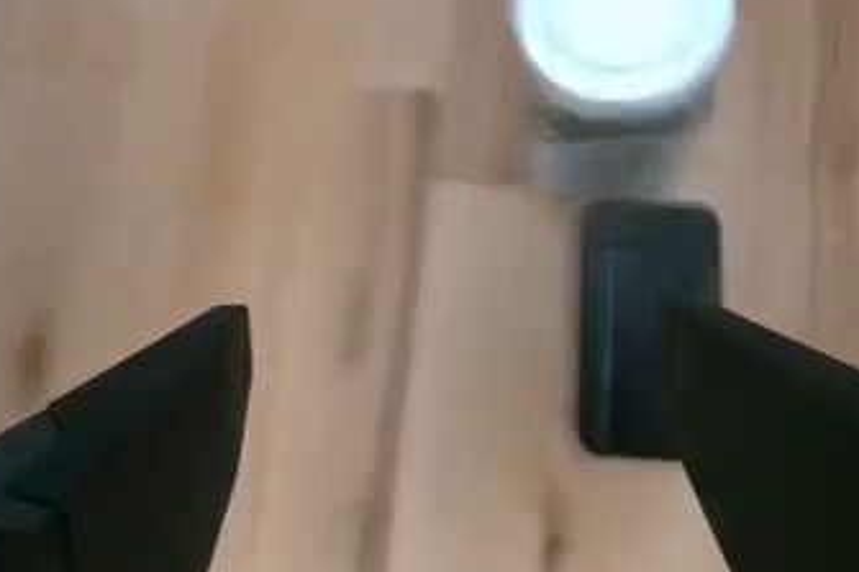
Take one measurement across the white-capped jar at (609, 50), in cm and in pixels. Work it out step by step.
Physical span ~ 4.2 cm
Edges: (521, 50), (726, 50)
Span in pixels = 726 - 521 = 205 px
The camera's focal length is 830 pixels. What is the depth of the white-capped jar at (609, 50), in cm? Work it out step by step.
Depth = focal length * physical span / span in pixels = 830 * 4.2 / 205 = 17.0 cm
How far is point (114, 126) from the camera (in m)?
0.319
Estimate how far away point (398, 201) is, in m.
0.291
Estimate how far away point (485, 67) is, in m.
0.294
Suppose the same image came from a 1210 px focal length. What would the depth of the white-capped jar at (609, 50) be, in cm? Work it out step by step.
Depth = focal length * physical span / span in pixels = 1210 * 4.2 / 205 = 24.8 cm
